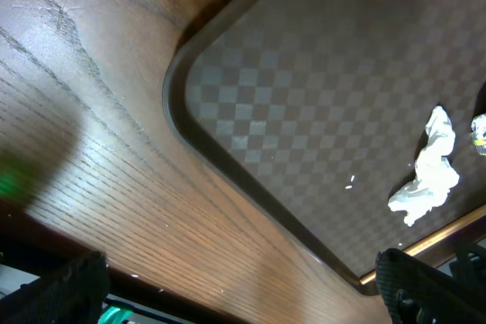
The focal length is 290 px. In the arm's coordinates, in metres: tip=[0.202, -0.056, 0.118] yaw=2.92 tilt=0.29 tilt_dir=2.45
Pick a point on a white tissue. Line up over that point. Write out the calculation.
White tissue: pixel (422, 194)
Spot straight below the gripper: (189, 111)
Gap right in the image: about 0.220 m
Gap up in the image: about -0.105 m
Image right, in the arm's axes = (cos(yaw), sin(yaw)) = (cos(2.92), sin(2.92)) = (-0.976, 0.220)
Image up, in the arm's axes = (-sin(yaw), cos(yaw)) = (-0.220, -0.976)
Move = gap right * image right + gap up * image up = 0.220 * (-0.976, 0.220) + (-0.105) * (-0.220, -0.976) = (-0.192, 0.151) m
Target = tip + move = (0.202, -0.056) + (-0.192, 0.151) = (0.010, 0.095) m
Distance to move = sqrt((-0.192)^2 + 0.151^2) = 0.244 m
Lined up to begin with (within 0.02 m)? 0.244 >= 0.02, so no
